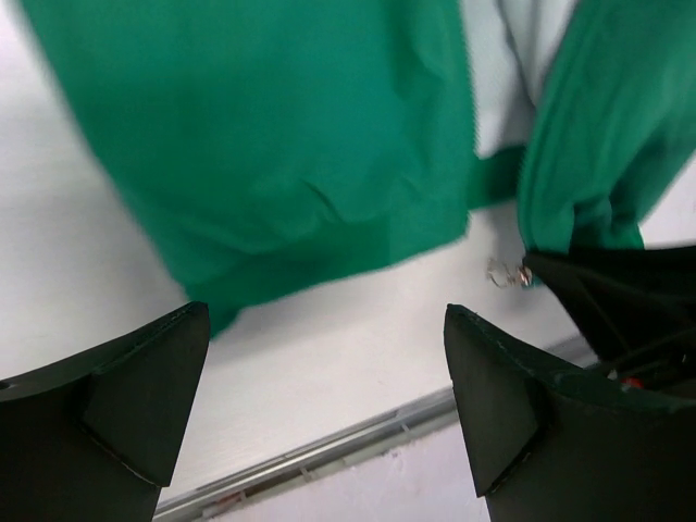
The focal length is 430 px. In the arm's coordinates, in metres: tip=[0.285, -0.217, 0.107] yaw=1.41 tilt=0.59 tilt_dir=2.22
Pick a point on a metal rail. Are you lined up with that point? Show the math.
Metal rail: at (326, 451)
Going straight down, the gripper lands at: (270, 242)
Offset right in the picture ~ 0.039 m
Offset up in the picture ~ -0.202 m
Picture right, in the arm's axes = (cos(yaw), sin(yaw)) = (cos(1.41), sin(1.41)) = (0.160, 0.987)
Picture up, in the arm's axes = (-sin(yaw), cos(yaw)) = (-0.987, 0.160)
Move = offset right * picture right + offset up * picture up = 0.039 * (0.160, 0.987) + (-0.202) * (-0.987, 0.160) = (0.206, 0.006) m
Goal = tip + move = (0.285, -0.217) + (0.206, 0.006) = (0.491, -0.211) m
Length of the move = sqrt(0.206**2 + 0.006**2) = 0.206 m
Lined up (within 0.02 m)? 0.206 >= 0.02, so no
